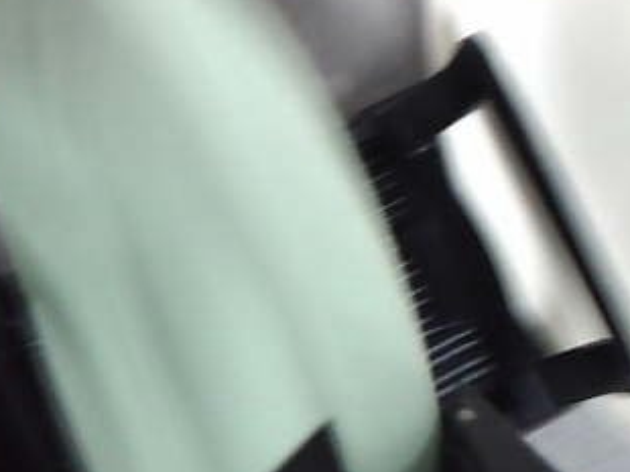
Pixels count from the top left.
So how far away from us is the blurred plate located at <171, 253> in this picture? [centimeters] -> 16.8 centimeters
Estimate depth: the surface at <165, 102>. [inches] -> 5.7 inches
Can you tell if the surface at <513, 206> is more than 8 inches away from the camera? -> yes
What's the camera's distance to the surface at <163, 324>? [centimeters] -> 18.6 centimeters
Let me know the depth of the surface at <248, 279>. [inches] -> 5.8 inches
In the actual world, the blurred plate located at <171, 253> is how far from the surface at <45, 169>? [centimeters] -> 5.1 centimeters
